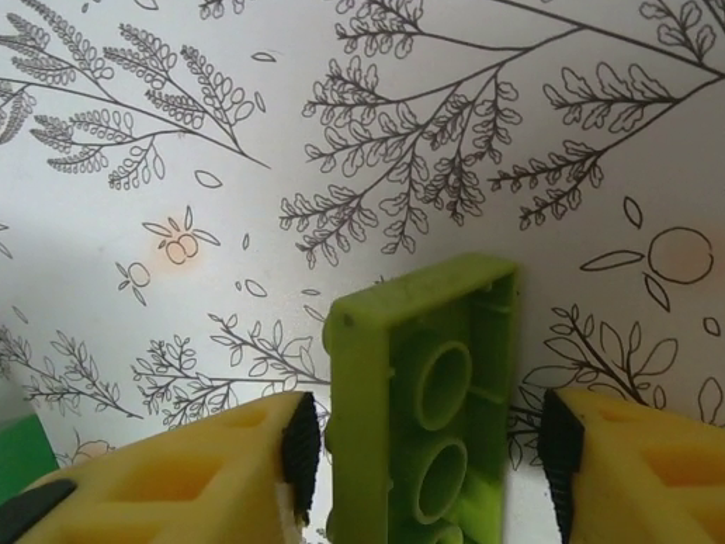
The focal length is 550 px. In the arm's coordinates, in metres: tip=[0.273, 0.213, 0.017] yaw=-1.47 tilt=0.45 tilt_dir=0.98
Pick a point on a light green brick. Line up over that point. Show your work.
Light green brick: at (423, 390)
Going straight down, the gripper lands at: (434, 415)
Gap right in the image ≈ 0.001 m
Gap up in the image ≈ 0.009 m
Image right, in the arm's axes = (cos(yaw), sin(yaw)) = (cos(-1.47), sin(-1.47)) = (0.101, -0.995)
Image up, in the arm's axes = (-sin(yaw), cos(yaw)) = (0.995, 0.101)
Move = gap right × image right + gap up × image up = 0.001 × (0.101, -0.995) + 0.009 × (0.995, 0.101) = (0.009, 0.000) m
New position = tip + move = (0.273, 0.213) + (0.009, 0.000) = (0.282, 0.213) m
Length of the move = √(0.009² + 0.000²) = 0.009 m
Already lined up (within 0.02 m)? 0.009 < 0.02, so yes
